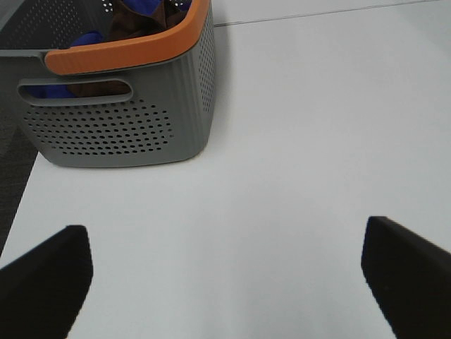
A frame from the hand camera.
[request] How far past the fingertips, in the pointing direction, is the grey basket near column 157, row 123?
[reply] 29.1 cm
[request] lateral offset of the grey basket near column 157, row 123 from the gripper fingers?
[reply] left by 7.4 cm
